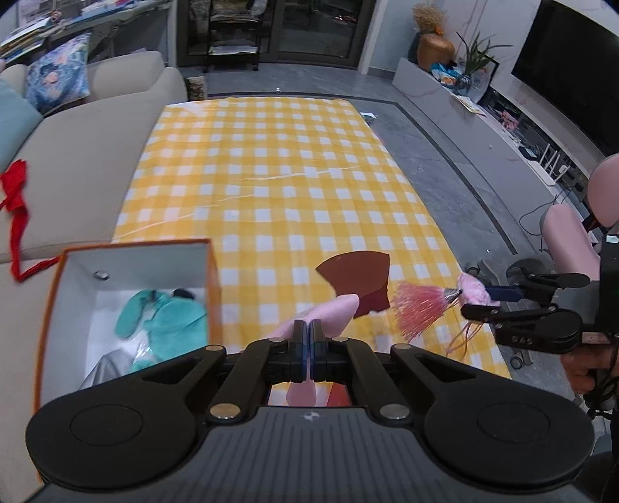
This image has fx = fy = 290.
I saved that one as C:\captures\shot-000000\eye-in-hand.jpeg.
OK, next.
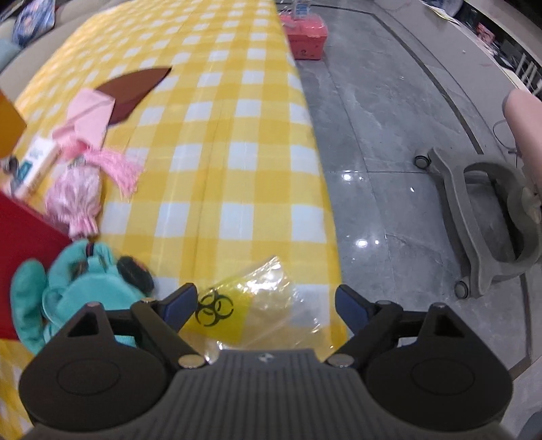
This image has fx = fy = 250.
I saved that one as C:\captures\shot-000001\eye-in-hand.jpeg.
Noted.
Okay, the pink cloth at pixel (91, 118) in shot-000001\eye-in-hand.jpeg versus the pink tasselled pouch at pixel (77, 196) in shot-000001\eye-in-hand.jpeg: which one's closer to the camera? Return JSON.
{"result": "pink tasselled pouch"}
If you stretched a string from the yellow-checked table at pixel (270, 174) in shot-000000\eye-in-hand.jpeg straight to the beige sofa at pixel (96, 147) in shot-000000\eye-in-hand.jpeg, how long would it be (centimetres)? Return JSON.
{"result_cm": 47.8}
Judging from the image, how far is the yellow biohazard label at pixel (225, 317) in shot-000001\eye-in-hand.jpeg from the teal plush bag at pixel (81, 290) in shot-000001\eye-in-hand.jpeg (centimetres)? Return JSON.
{"result_cm": 10.5}
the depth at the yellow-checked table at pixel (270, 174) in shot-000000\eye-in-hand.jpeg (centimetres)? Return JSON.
{"result_cm": 56.9}
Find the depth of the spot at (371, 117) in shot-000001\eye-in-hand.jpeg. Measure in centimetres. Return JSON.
{"result_cm": 78.1}
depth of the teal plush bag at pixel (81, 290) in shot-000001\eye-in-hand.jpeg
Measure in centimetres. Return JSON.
{"result_cm": 13.8}
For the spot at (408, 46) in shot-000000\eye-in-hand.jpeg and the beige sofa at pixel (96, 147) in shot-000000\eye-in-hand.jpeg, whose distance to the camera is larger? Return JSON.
{"result": "spot at (408, 46) in shot-000000\\eye-in-hand.jpeg"}
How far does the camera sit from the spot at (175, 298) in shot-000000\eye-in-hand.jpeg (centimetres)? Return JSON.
{"result_cm": 35.2}
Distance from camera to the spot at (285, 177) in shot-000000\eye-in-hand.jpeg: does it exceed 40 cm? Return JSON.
{"result": true}
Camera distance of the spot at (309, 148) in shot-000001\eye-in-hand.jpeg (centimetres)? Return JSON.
{"result_cm": 22.0}
